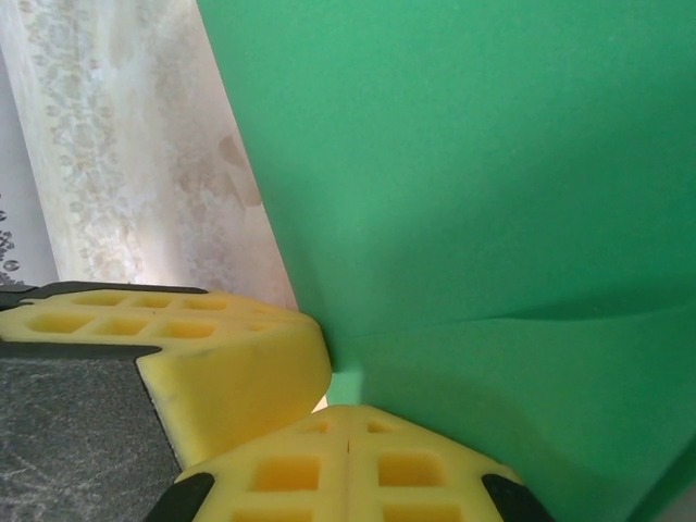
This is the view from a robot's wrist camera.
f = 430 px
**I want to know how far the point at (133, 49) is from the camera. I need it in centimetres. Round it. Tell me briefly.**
16 centimeters, roughly.

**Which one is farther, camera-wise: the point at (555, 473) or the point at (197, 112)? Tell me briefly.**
My answer is the point at (197, 112).

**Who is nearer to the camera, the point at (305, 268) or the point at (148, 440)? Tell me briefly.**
The point at (148, 440) is the nearer one.

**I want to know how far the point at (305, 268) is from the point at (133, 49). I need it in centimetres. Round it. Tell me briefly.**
It comes to 12 centimeters.

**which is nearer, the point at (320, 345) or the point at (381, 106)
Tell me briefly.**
The point at (381, 106), by the look of it.

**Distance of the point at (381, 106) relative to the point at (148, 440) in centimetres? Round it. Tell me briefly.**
Estimated: 7 centimeters.

